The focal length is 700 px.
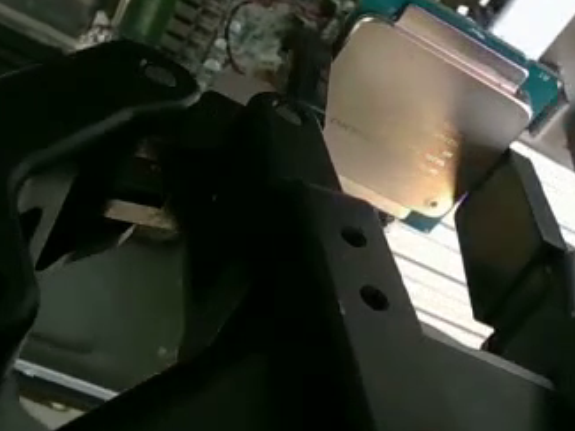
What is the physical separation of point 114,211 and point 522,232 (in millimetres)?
73

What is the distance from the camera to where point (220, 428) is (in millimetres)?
69

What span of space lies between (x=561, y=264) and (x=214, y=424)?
0.071 meters

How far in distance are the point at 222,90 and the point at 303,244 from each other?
0.048m

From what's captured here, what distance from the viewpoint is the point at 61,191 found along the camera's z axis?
0.303 ft

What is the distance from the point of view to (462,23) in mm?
129

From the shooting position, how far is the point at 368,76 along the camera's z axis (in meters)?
0.136

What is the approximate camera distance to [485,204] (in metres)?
0.143

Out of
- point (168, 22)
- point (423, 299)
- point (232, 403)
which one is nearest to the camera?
point (232, 403)

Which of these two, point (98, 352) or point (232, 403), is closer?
point (232, 403)

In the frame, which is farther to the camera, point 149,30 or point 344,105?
point 149,30

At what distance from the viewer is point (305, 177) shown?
9.8 centimetres

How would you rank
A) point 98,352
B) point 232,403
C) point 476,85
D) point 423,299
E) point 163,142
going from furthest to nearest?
1. point 423,299
2. point 98,352
3. point 476,85
4. point 163,142
5. point 232,403

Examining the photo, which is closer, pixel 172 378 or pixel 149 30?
pixel 172 378

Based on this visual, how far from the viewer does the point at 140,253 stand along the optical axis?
1.242 ft

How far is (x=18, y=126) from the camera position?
0.282 ft

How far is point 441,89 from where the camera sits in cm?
13.4

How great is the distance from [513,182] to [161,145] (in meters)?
0.071

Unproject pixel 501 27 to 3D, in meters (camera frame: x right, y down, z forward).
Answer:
(0.056, -0.049, 0.174)

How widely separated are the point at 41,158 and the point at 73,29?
304 millimetres

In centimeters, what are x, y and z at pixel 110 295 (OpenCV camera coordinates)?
(-8.3, 3.7, 35.3)

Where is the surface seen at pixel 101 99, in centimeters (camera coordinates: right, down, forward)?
(-2.5, -1.6, 9.7)

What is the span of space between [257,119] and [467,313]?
1.407 feet
